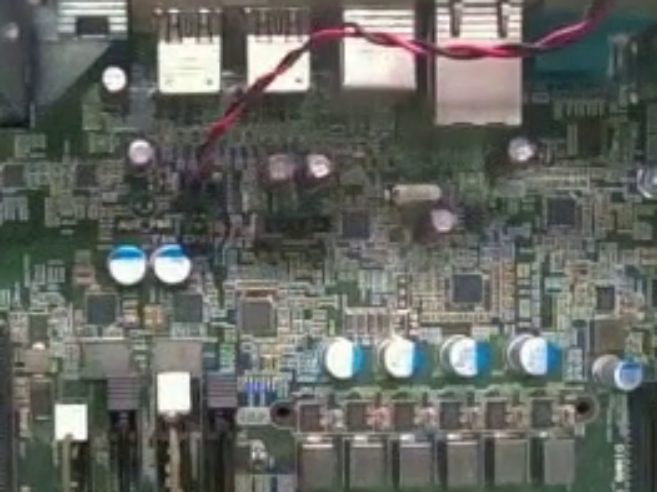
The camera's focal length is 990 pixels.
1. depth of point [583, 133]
230 mm
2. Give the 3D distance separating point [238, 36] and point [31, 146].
50 mm
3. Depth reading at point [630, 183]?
232 mm
